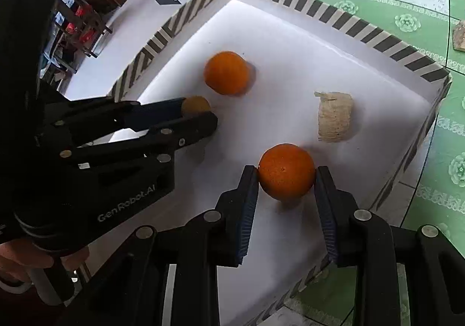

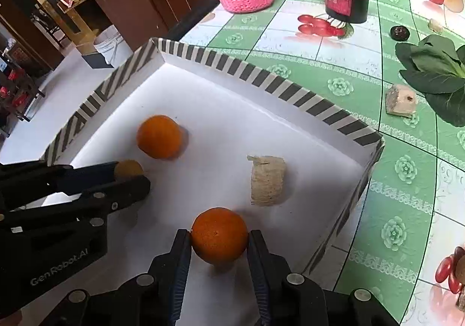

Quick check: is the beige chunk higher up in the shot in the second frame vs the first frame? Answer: No
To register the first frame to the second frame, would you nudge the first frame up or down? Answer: Down
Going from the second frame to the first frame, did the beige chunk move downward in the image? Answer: No
